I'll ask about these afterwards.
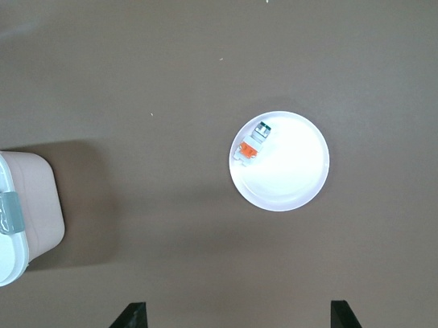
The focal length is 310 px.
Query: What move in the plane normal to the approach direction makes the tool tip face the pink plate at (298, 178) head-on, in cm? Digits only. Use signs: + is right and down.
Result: 8.9, -4.0
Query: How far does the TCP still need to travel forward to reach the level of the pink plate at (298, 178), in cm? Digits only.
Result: 43.6
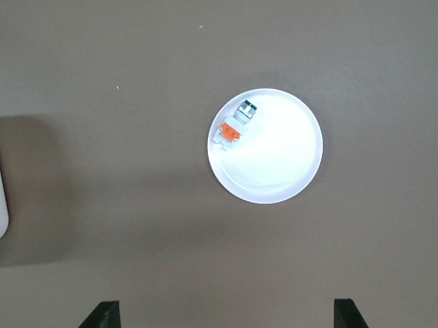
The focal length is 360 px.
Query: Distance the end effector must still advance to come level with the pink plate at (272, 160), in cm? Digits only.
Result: 44.3
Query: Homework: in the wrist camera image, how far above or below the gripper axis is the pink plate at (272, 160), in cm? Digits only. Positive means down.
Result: -3.4
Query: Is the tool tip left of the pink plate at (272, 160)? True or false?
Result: True
